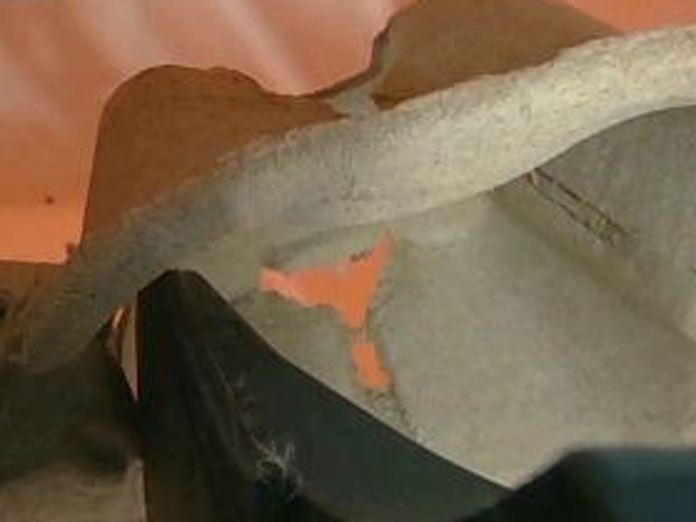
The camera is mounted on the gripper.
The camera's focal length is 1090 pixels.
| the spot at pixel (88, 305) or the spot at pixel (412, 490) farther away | The spot at pixel (88, 305) |
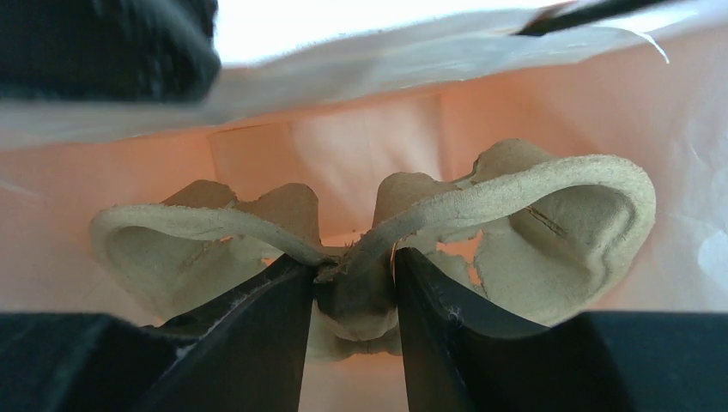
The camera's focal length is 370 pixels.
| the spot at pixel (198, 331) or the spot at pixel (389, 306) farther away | The spot at pixel (389, 306) |
